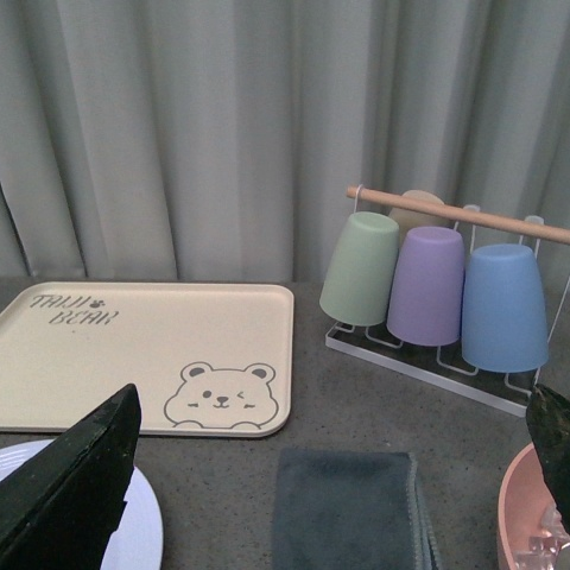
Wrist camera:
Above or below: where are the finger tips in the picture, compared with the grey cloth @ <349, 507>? Above.
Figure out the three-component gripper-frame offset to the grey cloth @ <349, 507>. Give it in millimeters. Right by 43 mm, down by 273 mm and forward by 166 mm.
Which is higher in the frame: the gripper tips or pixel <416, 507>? The gripper tips.
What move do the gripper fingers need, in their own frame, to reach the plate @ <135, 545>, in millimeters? Left by 118 mm, down by 262 mm and forward by 126 mm.
